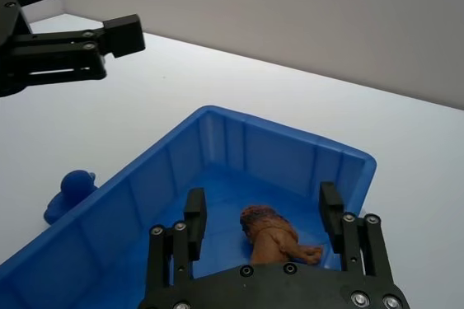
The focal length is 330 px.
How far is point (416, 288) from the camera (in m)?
0.260
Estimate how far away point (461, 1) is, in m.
0.410
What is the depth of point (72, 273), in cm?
23.4
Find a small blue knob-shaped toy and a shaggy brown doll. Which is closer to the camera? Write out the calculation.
Small blue knob-shaped toy: at (72, 189), depth ≈ 29.3 cm
Shaggy brown doll: at (271, 233), depth ≈ 25.3 cm
Depths: 25.3 < 29.3
Closer: shaggy brown doll
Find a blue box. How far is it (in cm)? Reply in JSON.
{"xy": [271, 155], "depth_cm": 32.1}
